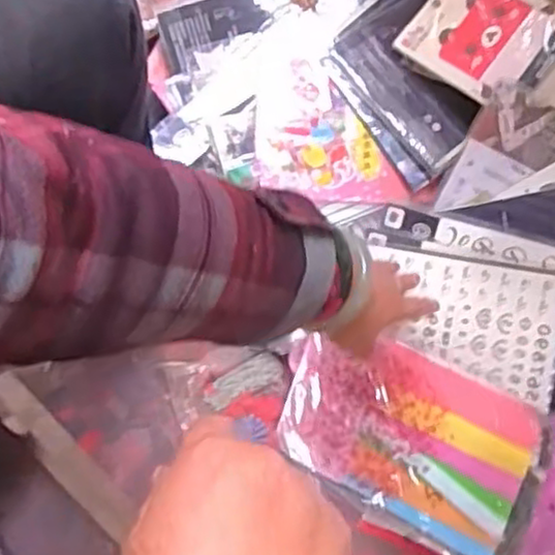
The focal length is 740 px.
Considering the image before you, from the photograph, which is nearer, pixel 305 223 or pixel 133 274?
pixel 133 274

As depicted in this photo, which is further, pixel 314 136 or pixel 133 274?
pixel 314 136

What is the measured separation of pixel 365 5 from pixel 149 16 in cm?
23.5

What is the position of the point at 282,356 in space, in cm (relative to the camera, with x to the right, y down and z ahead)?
(0.8, 7.5, 73.9)

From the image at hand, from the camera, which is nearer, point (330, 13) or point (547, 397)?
point (547, 397)

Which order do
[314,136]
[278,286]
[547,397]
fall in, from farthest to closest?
[314,136] → [547,397] → [278,286]

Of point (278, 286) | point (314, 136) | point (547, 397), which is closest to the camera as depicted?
point (278, 286)

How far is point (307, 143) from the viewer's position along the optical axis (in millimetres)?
718

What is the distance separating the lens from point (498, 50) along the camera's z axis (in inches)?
26.78

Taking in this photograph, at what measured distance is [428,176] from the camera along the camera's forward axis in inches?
27.87

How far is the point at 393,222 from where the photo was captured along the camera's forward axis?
0.708 meters

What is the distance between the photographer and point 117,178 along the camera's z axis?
33.1 cm

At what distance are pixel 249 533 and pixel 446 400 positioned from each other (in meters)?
0.430

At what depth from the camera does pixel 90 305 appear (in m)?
0.333

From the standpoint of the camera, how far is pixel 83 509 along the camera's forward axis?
766 mm

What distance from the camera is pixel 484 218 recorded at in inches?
26.08

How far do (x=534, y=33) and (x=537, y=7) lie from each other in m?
0.028

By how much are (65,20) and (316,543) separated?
27.3cm

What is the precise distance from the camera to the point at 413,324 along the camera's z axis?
2.245 feet

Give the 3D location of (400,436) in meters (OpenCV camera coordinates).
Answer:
(0.112, 0.142, 0.666)

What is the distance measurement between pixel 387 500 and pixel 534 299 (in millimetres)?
226

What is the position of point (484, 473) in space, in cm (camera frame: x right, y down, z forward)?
(17.8, 16.7, 62.3)

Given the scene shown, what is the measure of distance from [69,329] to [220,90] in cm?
45.2
